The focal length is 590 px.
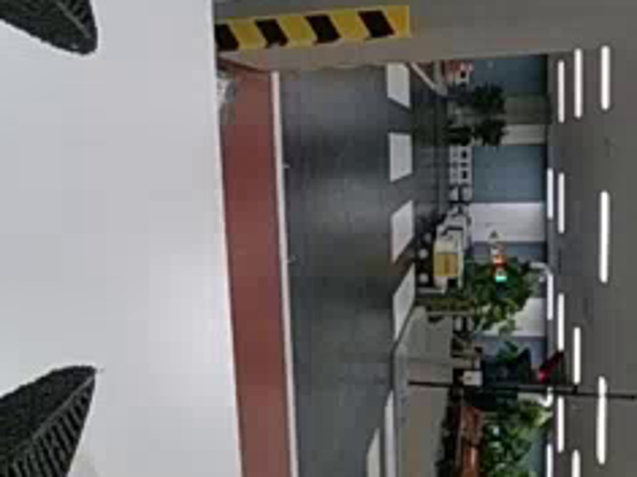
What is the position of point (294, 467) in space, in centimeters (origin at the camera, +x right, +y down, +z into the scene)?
(-13.3, 126.5, 331.1)

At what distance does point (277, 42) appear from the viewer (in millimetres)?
2078

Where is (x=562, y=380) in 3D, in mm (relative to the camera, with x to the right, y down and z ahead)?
(2690, 1567, 6465)

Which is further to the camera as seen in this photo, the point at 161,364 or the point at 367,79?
the point at 367,79

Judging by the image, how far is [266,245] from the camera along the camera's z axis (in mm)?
2901

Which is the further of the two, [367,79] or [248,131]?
[367,79]

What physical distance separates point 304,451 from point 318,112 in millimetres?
2098

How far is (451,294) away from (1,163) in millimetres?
9042

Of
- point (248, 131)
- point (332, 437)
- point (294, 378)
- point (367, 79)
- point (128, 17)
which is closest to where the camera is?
point (128, 17)

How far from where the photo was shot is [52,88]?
33.2 cm

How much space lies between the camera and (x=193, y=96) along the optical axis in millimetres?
492

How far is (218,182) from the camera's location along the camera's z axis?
1.769ft

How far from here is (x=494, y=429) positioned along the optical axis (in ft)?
39.719

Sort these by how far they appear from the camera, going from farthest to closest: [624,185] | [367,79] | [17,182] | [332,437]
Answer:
[624,185]
[367,79]
[332,437]
[17,182]

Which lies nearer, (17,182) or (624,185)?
(17,182)

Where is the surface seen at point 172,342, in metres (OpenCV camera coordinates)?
(-0.113, 0.080, 0.460)

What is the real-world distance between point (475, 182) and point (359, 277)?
6.893 meters

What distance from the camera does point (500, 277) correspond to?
9283 millimetres

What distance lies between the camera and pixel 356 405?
483.7cm

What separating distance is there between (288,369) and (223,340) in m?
2.762

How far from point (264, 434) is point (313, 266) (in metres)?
1.133

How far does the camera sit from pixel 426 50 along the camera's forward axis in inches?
92.08

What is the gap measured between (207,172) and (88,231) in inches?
6.55
